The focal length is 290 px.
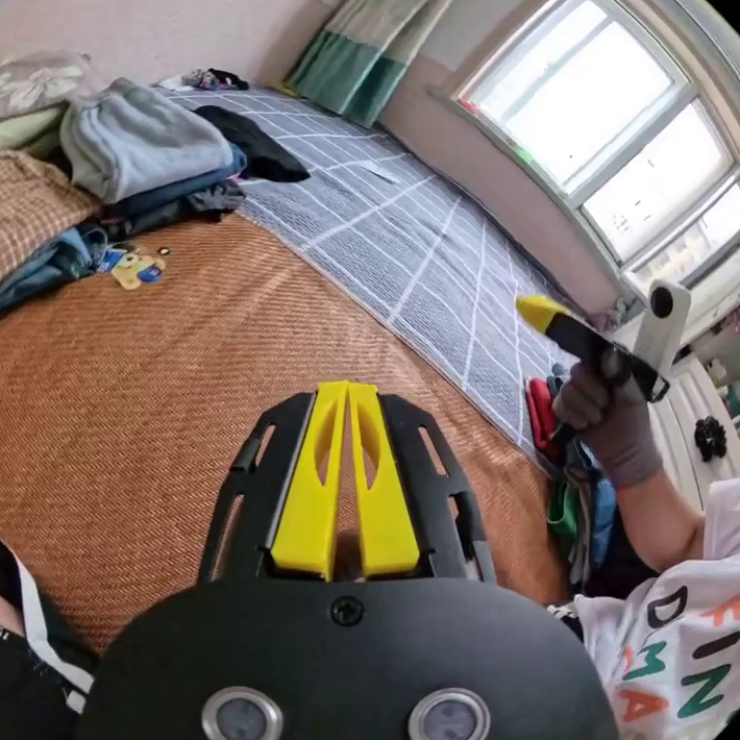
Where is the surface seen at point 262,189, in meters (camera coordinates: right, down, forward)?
(-0.219, -0.382, 0.524)

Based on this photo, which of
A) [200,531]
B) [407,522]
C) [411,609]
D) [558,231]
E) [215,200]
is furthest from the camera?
[558,231]

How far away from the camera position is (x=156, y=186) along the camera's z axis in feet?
0.937

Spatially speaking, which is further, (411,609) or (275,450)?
(275,450)

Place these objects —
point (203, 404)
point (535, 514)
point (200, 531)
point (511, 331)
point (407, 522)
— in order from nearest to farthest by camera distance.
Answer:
point (407, 522) < point (200, 531) < point (203, 404) < point (535, 514) < point (511, 331)

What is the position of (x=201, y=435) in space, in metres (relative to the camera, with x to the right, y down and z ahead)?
(-0.171, 0.066, 0.264)

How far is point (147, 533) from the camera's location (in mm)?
188

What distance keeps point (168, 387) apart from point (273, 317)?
17.5cm

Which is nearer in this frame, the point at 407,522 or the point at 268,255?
the point at 407,522

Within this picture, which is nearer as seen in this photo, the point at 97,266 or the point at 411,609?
the point at 411,609

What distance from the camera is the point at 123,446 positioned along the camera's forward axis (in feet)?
0.685

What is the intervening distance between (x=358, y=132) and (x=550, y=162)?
134.1cm

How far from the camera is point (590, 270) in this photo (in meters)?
1.643

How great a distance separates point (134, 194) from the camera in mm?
269

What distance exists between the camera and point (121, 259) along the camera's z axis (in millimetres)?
288

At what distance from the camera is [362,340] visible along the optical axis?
0.477m

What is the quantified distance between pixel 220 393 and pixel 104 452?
5.48 inches

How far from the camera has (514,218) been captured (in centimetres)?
162.7

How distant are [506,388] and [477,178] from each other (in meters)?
1.521

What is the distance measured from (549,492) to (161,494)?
0.767m

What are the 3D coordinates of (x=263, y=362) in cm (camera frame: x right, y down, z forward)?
(-13.2, -1.0, 34.9)

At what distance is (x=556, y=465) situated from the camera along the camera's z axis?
66.4 centimetres

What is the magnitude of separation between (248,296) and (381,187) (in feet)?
2.583
